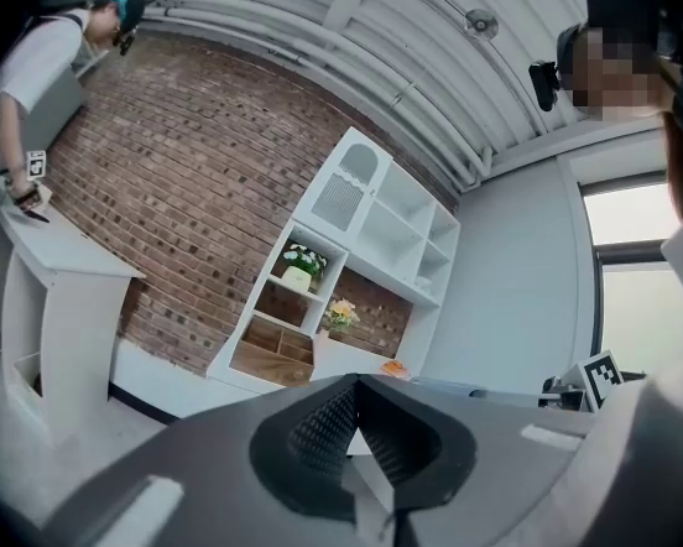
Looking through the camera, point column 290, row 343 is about 52.7 cm away.
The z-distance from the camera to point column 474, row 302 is 119.1 cm.
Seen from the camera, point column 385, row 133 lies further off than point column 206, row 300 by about 56.0 cm.
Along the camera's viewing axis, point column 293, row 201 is 109.7 cm out.
